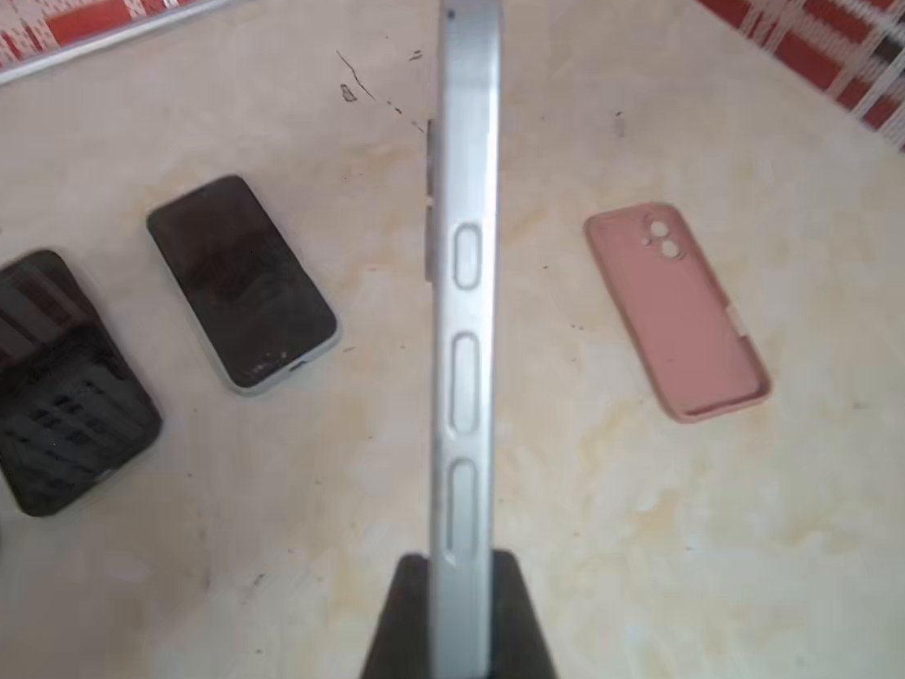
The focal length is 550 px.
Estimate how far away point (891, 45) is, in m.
0.512
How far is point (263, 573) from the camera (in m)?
0.282
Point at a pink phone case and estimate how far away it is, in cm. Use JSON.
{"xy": [673, 304], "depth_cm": 38.2}
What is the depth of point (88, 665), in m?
0.257
